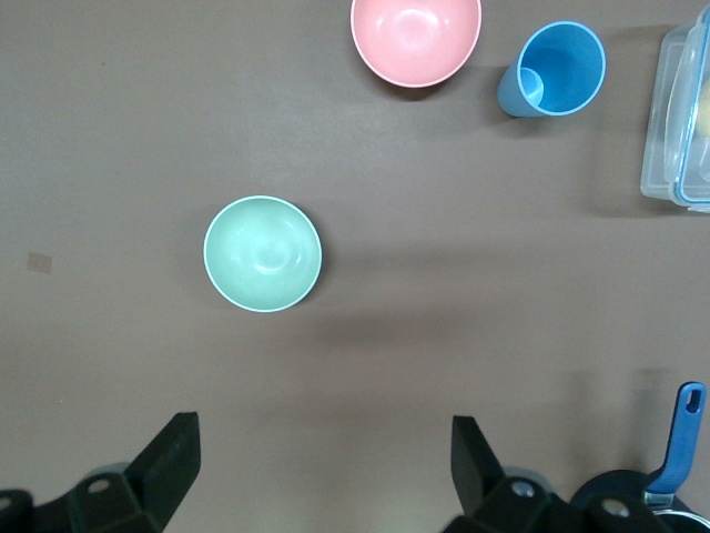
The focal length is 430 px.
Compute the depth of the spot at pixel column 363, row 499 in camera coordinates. 61.3 centimetres
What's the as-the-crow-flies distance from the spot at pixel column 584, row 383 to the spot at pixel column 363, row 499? 34.7 centimetres
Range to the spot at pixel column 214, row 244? 50.2 centimetres
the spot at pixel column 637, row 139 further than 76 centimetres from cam nope
